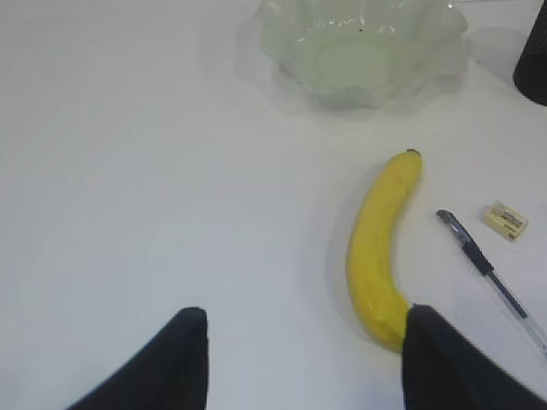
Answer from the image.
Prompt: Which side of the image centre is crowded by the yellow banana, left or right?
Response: right

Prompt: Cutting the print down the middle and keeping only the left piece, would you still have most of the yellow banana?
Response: no

